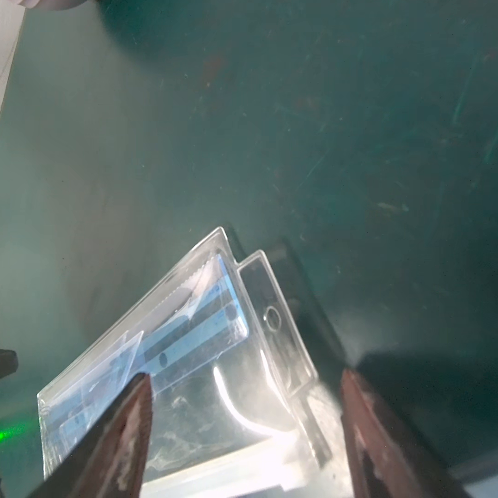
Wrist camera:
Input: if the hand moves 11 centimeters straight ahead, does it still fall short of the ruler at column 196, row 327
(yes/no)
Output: No.
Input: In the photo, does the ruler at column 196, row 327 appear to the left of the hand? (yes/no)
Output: Yes.
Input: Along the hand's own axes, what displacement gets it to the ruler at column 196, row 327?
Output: Left 2.3 centimeters, down 2.3 centimeters, forward 4.7 centimeters.
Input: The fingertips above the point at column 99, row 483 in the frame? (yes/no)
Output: Yes.
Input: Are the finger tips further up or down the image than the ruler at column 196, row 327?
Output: Down.
